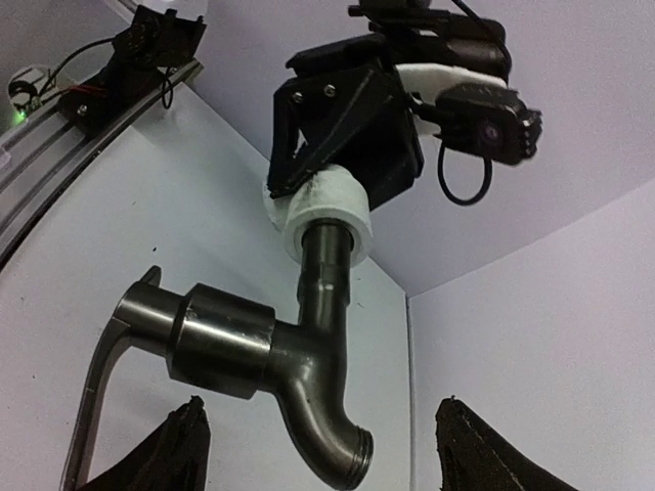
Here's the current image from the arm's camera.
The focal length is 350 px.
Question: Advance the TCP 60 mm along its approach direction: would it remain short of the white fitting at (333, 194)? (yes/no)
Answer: Yes

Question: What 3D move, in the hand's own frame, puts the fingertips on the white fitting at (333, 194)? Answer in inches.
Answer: 0.1 in to the right; 1.7 in up; 3.0 in forward

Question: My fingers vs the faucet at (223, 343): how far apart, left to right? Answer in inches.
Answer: 1.2 in to the left

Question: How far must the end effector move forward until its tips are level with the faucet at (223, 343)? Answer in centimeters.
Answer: 1.1 cm

